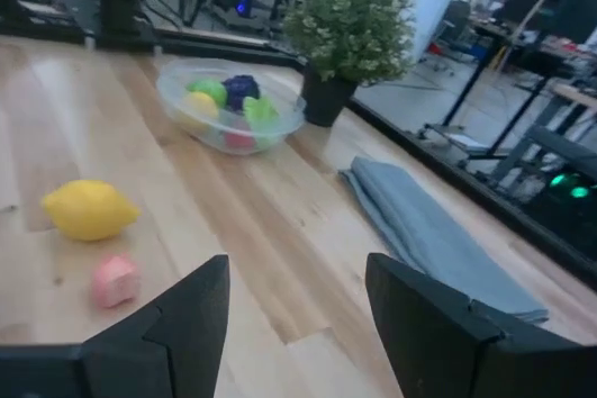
Query: Tell me the sideways distance I'd have to cover to line up with the lemon @ (90, 210). Answer in inches.
Result: left: 5.1
Query: Suppose you drive the end effector forward by 2 in. Would you still come up short of the lemon @ (90, 210)? Write 1 for yes and 0 for no.
Result: 1
